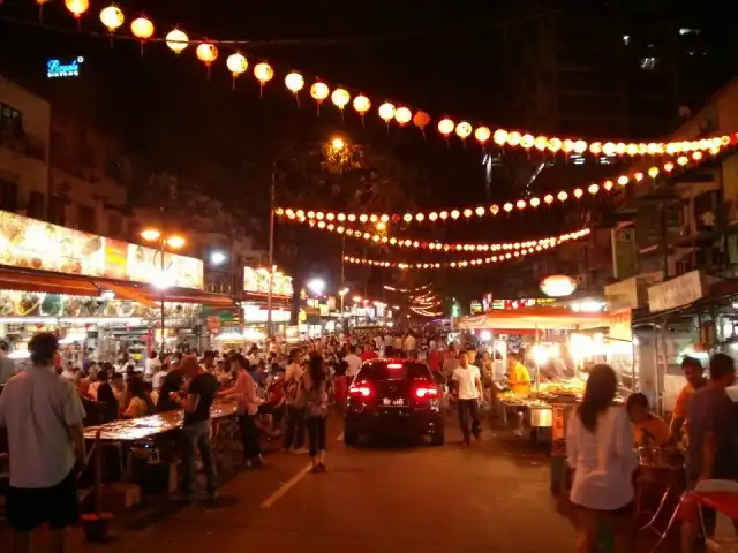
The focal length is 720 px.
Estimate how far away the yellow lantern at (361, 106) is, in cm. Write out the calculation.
Opposite edges: (354, 97), (368, 110)
Real span ≈ 33.5 cm
Span in the image = √((368 − 354)² + (110 − 97)²) = 19 px
Distance = focal length × real span / span in the image = 720 × 33.5 / 19 = 1269.5 cm
